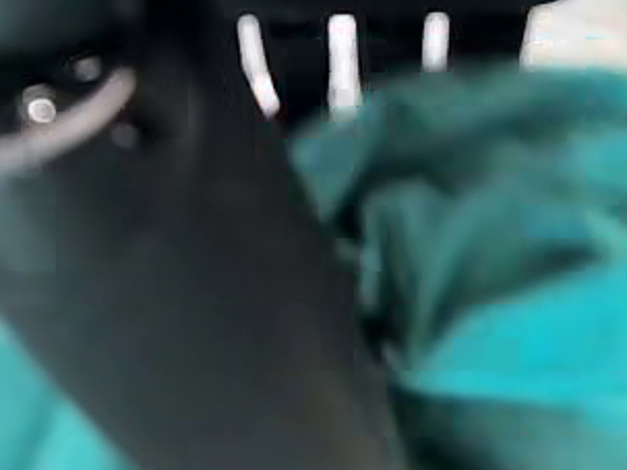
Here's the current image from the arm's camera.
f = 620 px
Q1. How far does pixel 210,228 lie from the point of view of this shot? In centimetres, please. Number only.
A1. 7.1

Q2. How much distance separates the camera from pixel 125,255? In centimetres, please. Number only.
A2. 6.8

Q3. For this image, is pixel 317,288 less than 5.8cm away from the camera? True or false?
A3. False

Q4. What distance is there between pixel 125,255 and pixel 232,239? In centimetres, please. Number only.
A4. 1.1

